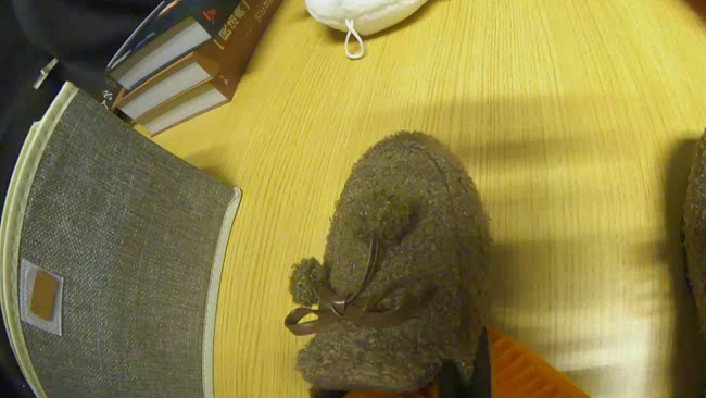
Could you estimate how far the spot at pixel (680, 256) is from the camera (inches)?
5.0 in.
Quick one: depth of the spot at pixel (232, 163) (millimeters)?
333 mm.
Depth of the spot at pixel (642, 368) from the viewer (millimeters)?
115 mm.
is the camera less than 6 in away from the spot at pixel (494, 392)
Yep.
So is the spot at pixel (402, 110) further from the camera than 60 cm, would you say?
Nope.
